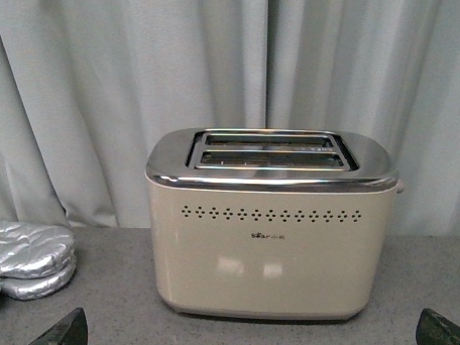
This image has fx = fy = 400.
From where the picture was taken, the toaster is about 384 mm away.
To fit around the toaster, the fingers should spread 234 mm.
